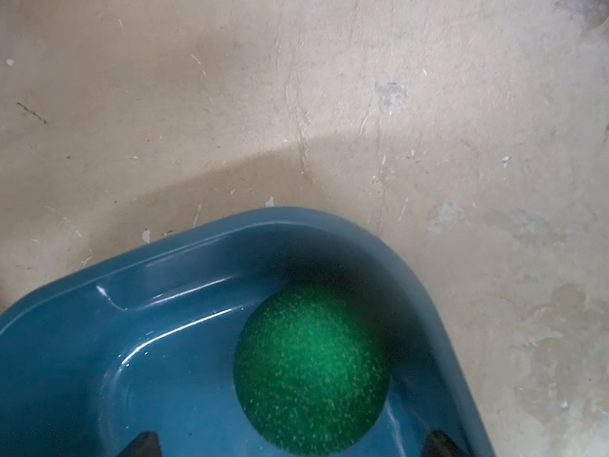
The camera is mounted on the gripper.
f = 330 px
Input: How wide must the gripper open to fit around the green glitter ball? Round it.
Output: 5 centimetres
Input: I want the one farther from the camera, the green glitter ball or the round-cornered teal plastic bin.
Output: the round-cornered teal plastic bin
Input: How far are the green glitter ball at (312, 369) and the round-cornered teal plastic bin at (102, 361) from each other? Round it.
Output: 11 centimetres
